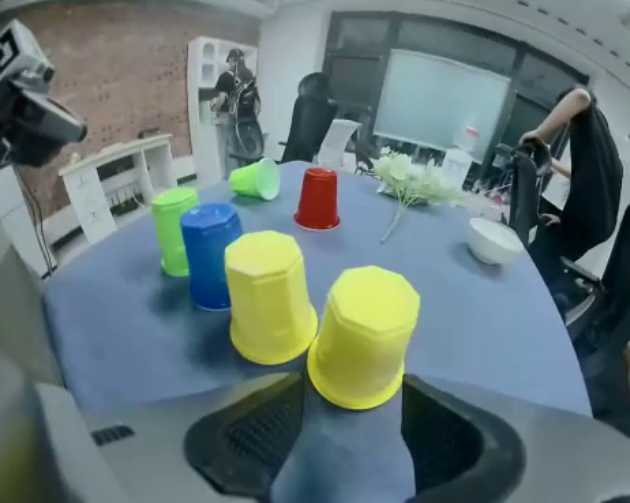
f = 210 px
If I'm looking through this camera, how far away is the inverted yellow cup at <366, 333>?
0.086 m
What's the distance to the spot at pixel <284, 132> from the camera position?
3.238 m
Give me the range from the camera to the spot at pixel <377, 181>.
0.562 m
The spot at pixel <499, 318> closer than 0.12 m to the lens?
No
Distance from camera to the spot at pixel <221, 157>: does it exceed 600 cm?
No
